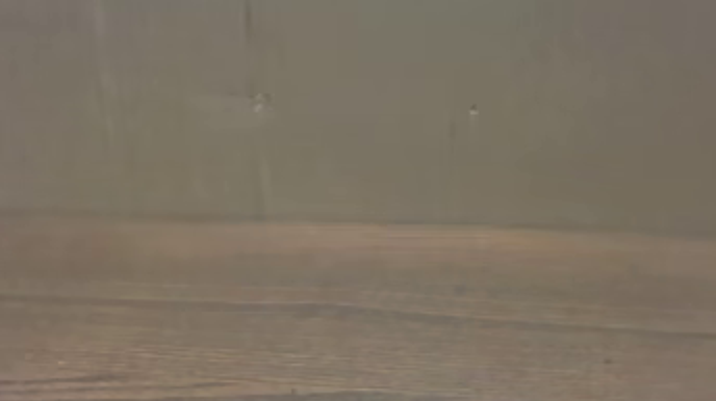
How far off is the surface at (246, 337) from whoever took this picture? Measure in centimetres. 46.1 cm.
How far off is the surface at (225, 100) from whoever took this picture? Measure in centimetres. 62.1 cm.
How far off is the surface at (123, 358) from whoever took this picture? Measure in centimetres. 44.1 cm.
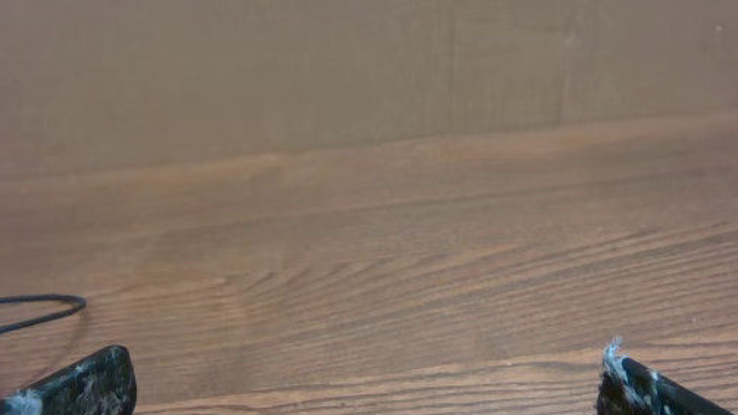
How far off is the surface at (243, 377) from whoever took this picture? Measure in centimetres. 30.6 cm.
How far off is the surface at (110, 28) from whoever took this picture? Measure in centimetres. 53.3 cm.
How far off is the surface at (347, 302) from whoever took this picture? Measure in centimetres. 36.2 cm.
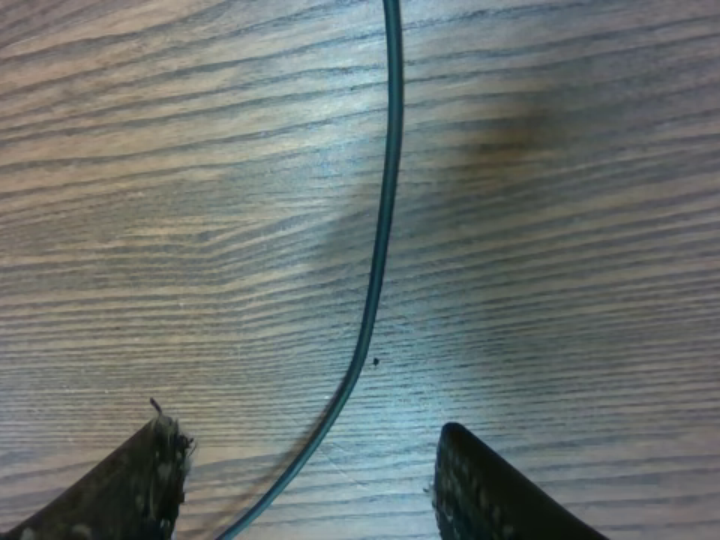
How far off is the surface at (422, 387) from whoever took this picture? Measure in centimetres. 17.4 cm.
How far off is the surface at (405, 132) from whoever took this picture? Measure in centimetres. 14.3 cm.
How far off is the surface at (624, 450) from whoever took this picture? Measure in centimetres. 17.1 cm.
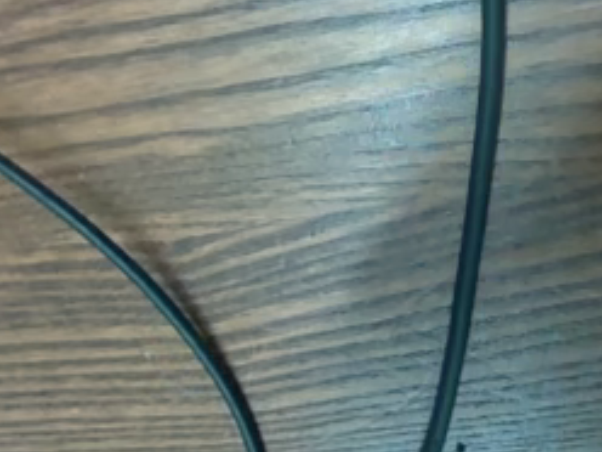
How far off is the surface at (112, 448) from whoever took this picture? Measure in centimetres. 19.4 cm.
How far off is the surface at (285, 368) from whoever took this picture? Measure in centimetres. 17.3 cm.
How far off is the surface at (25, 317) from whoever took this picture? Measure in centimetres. 19.0 cm.
